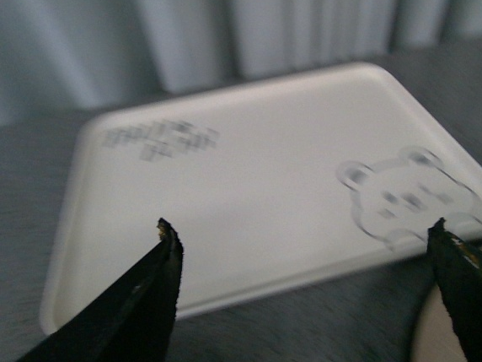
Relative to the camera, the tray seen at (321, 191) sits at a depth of 32.1 centimeters.
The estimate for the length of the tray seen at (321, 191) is 39.9 centimeters.
